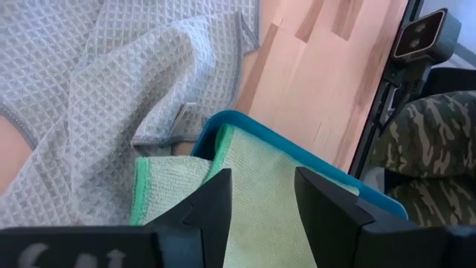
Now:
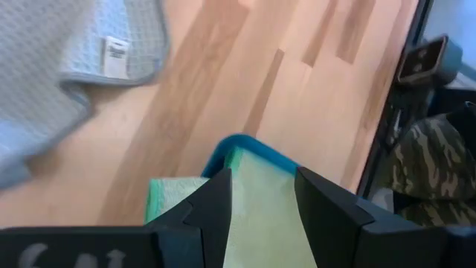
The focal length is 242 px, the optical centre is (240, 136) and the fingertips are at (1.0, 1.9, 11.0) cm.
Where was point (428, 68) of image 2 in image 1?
[426, 43]
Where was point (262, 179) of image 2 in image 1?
[255, 156]
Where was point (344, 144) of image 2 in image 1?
[339, 120]
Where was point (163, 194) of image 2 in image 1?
[151, 173]
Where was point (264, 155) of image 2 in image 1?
[256, 133]
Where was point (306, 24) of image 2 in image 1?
out of view
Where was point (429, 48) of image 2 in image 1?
[428, 21]
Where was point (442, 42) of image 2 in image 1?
[441, 15]
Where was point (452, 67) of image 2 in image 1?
[450, 43]
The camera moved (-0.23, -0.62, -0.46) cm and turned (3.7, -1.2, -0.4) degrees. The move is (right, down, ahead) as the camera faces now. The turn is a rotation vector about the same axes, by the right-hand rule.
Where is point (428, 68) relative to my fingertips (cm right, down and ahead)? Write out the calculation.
In image 1: (426, 43)
Lens distortion: small
Without the rotation = (426, 43) rotated by (-3.7, 1.2, 0.4) degrees = (430, 60)
Shift in y = 60 − 68 = -8 px, too small to triangulate
Depth ≈ 24.1 cm
Right of the camera ≈ 19.1 cm
Down from the camera ≈ -6.9 cm
Offset = (right, down, depth) − fingertips = (19.1, -6.9, 24.1) − (1.0, 1.9, 11.0) = (18.1, -8.8, 13.1) cm
Between the fingers? no
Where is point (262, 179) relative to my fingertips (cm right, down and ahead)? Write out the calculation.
In image 1: (255, 156)
Lens distortion: small
Without the rotation = (255, 156) rotated by (-3.7, 1.2, 0.4) degrees = (260, 172)
Shift in y = 172 − 179 = -7 px, too small to triangulate
Depth ≈ 18.2 cm
Right of the camera = (x − centre x) × depth / focal length = (262 − 240) × 18.2 / 242 = 1.7 cm
Down from the camera = (y − centre y) × depth / focal length = (179 − 136) × 18.2 / 242 = 3.2 cm
Offset = (right, down, depth) − fingertips = (1.7, 3.2, 18.2) − (1.0, 1.9, 11.0) = (0.7, 1.3, 7.2) cm
Between the fingers? no
